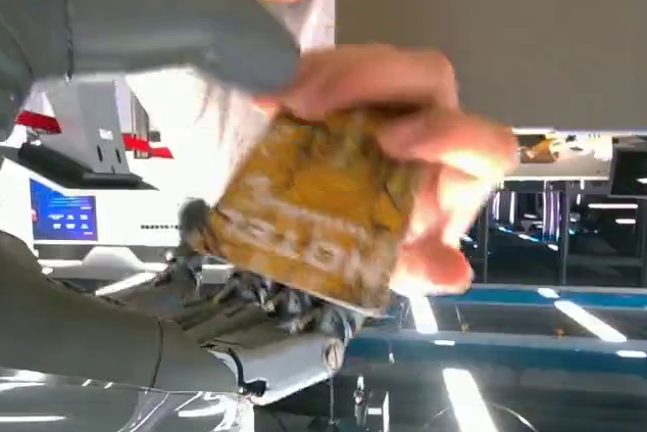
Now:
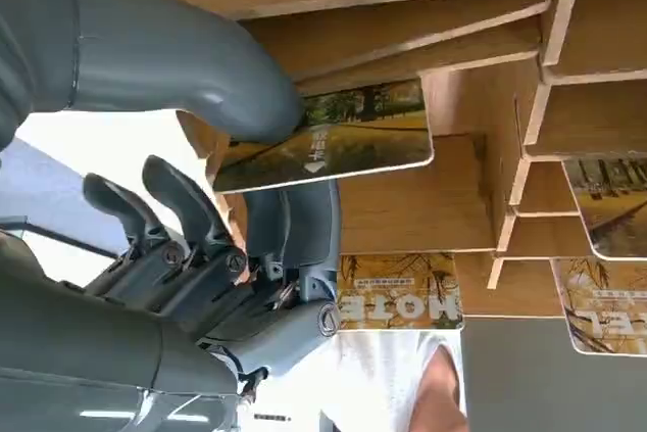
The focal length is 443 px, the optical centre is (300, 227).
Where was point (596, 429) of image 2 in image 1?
[456, 46]
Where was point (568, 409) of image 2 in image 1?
[433, 31]
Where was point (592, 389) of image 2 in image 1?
[460, 11]
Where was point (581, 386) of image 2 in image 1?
[449, 9]
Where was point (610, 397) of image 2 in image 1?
[476, 17]
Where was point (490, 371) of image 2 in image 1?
[359, 1]
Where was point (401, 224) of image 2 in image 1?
out of view
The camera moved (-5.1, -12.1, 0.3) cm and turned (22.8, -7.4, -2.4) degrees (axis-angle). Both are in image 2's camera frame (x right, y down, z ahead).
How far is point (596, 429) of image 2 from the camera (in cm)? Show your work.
Same point in image 1: (456, 46)
Lens distortion: small
Corrected for the turn = (456, 46) rotated by (-22.8, 7.4, 2.4) degrees = (513, 235)
Parallax in y = 235 - 429 = -194 px
Pixels from centre = 235 - 227 = 8 px
Depth = (focal length · move down - pixels from centre · move ahead) / parallax = (443 · (-12.1) - 8 · 0.3) / (-194) = (-5360.3 - 2.4) / (-194) = -5362.7 / (-194) = 27.6 cm
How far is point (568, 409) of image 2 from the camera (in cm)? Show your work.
Same point in image 1: (433, 31)
Lens distortion: small
Corrected for the turn = (433, 31) rotated by (-22.8, 7.4, 2.4) degrees = (488, 221)
Parallax in y = 221 - 409 = -188 px
Pixels from centre = 221 - 227 = -6 px
Depth = (focal length · move down - pixels from centre · move ahead) / parallax = (443 · (-12.1) - (-6) · 0.3) / (-188) = (-5360.3 - (-1.8)) / (-188) = -5358.5 / (-188) = 28.5 cm
